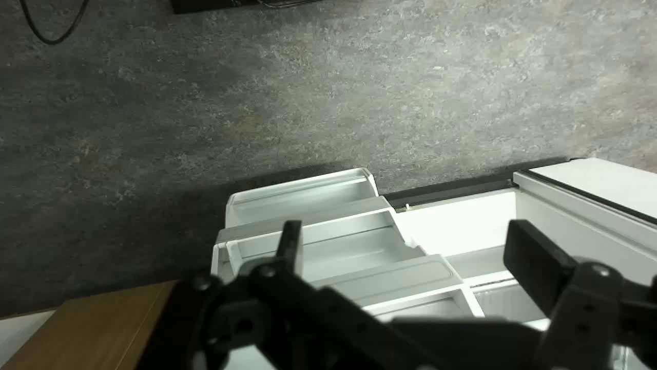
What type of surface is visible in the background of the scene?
A mottled grey floor
Estimate how far from the lens the fridge door seen at <390, 277> is. (Unit: millimeters)
510 millimetres
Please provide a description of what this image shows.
The image shows a downward view of an open white appliance resembling a refrigerator, with shelved compartments above a mottled grey floor, a brown surface at the lower left, and black gripper parts in the foreground.
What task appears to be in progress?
The gripper appears to be working at an open, refrigerator-like appliance, though the exact task is unclear.
